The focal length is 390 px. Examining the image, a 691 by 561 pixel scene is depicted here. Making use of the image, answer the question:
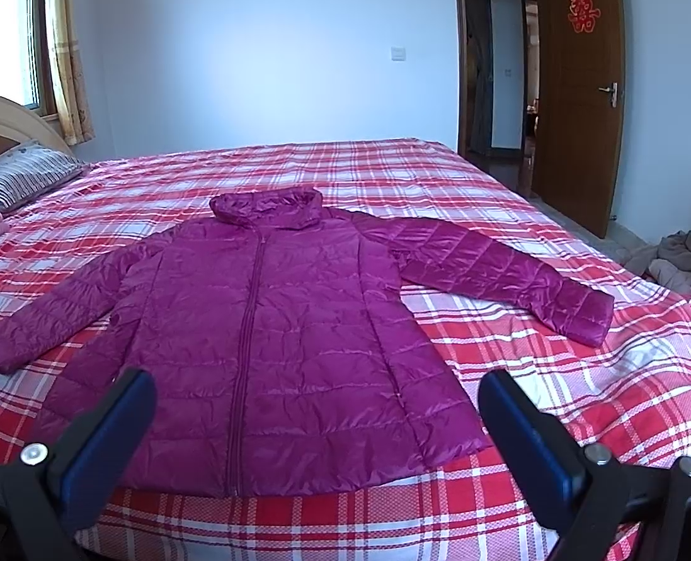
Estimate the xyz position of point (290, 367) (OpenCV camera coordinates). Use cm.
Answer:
(-5.1, 8.3, 35.9)

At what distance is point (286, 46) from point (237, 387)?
7.704 feet

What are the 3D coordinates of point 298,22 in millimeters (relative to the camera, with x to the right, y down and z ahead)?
(-261, -1602, 2007)

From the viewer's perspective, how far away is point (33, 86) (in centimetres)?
136.3

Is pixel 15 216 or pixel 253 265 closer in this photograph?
pixel 253 265

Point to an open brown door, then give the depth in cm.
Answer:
(577, 85), 194.6 cm

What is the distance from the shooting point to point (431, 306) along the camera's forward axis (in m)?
0.469

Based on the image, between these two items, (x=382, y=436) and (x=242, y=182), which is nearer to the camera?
(x=382, y=436)

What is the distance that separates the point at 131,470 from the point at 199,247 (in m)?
0.393

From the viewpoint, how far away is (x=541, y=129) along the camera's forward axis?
2500 mm

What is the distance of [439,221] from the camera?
61.2 centimetres

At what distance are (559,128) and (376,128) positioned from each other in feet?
4.343

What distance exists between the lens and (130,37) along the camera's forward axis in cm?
188.2

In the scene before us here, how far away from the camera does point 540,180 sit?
2644mm

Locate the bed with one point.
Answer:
[640, 400]

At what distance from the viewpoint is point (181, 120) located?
2.215 metres

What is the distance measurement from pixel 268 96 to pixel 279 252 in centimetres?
202.7

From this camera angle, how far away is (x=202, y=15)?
190.0 centimetres

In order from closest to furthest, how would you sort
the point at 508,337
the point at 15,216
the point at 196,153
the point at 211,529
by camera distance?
the point at 211,529 → the point at 508,337 → the point at 15,216 → the point at 196,153
